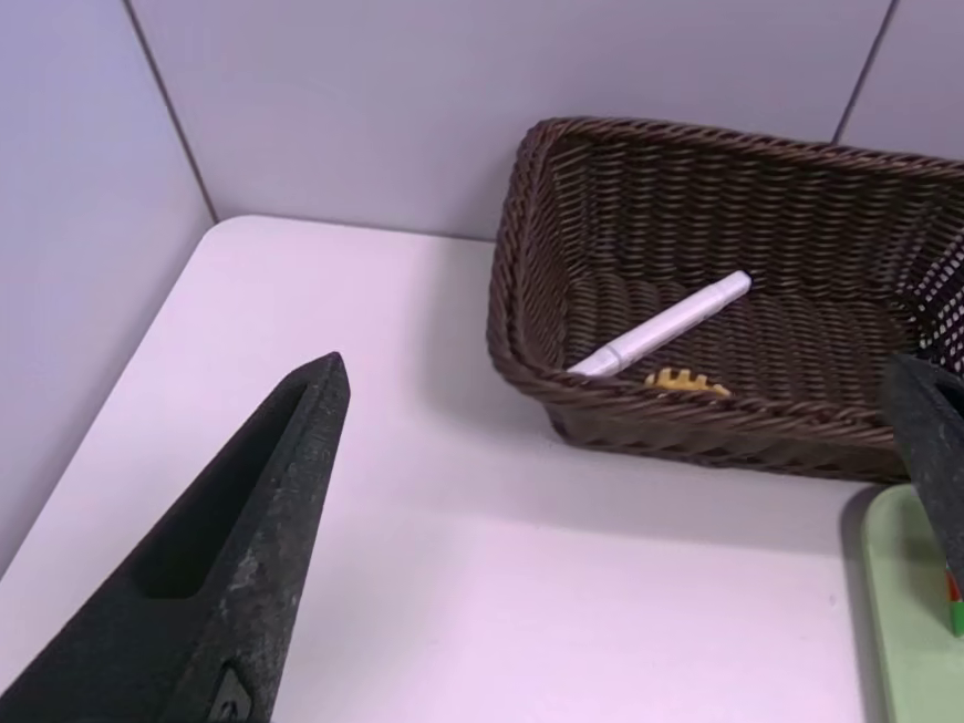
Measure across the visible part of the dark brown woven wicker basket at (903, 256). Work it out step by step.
Actual span: about 19.1 cm
Opposite edges: (796, 473), (839, 146)
Apparent span = sqrt((839 - 796)^2 + (473 - 146)^2) = 330 px
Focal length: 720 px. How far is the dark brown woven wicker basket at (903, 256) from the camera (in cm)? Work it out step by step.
Distance = focal length * actual span / apparent span = 720 * 19.1 / 330 = 41.7 cm
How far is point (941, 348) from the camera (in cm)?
44.0
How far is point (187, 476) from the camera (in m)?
0.388
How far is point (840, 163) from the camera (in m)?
0.409
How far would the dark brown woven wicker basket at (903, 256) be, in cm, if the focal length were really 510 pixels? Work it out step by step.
Distance = focal length * actual span / apparent span = 510 * 19.1 / 330 = 29.5 cm
